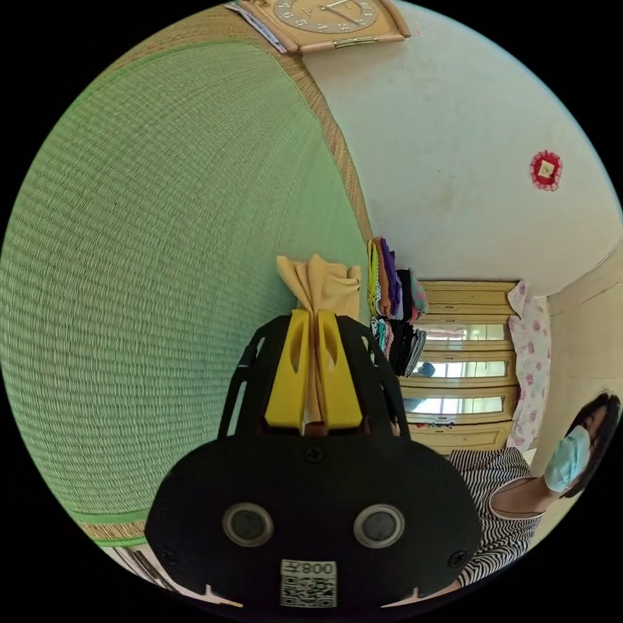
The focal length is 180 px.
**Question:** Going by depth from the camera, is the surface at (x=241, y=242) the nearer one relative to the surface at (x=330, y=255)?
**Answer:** yes

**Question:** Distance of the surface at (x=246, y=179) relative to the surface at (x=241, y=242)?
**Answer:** I get 0.096 meters.

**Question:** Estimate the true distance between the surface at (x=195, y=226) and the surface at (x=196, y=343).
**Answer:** Around 0.118 meters.

